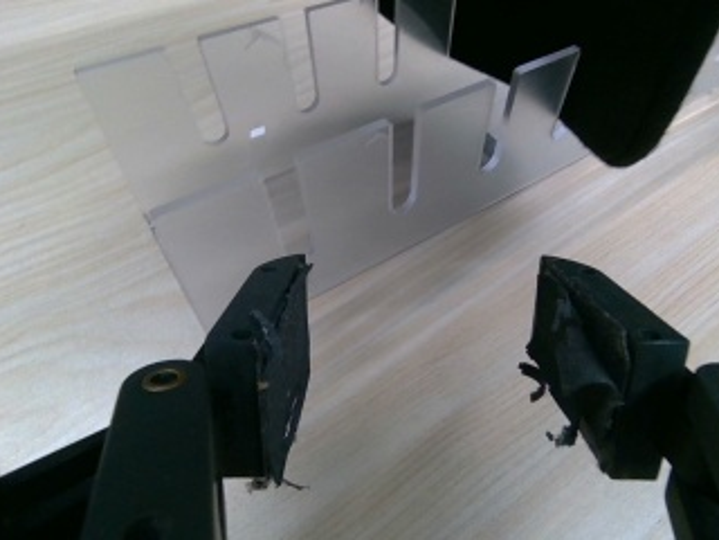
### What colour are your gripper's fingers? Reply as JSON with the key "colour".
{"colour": "black"}

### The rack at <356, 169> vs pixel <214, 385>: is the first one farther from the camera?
Yes

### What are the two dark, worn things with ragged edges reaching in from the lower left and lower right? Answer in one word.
Jaws

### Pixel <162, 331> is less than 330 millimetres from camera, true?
Yes

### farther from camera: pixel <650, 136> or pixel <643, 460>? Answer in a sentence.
Pixel <650, 136> is deeper.

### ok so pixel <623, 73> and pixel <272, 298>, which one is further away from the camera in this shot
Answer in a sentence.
I'd go with pixel <623, 73>.

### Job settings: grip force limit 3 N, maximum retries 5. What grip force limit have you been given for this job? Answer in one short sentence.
The grip force limit is 3 N.

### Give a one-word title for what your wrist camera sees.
Workspace

